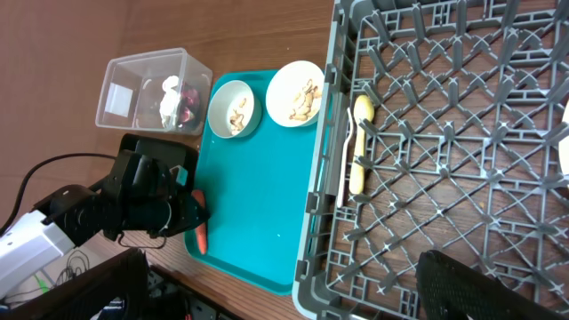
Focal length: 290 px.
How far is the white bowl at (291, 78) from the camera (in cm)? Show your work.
Real size: about 11.6 cm
Edges: (289, 126), (299, 62)
Size in pixels = sqrt((299 - 289)^2 + (126 - 62)^2) = 65 px
Distance = focal length * real size / size in pixels = 290 * 11.6 / 65 = 51.8 cm
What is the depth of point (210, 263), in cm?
57.9
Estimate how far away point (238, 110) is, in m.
0.612
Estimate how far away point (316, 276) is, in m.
0.418
